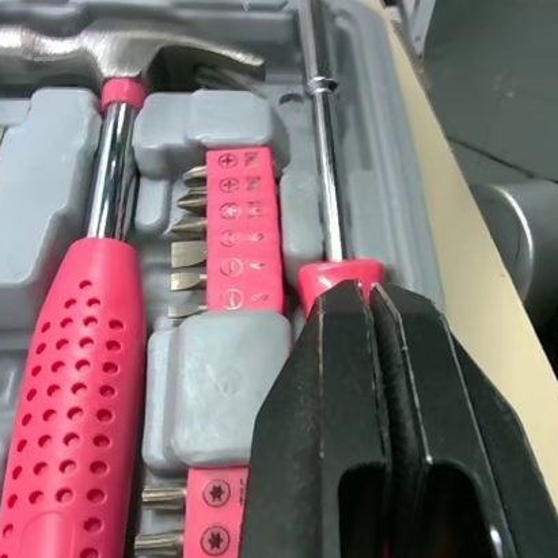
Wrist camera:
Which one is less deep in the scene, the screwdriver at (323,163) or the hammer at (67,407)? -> hammer
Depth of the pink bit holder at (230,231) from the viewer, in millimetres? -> 115
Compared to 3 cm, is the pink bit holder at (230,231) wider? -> no
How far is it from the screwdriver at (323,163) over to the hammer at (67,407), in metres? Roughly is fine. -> 0.08
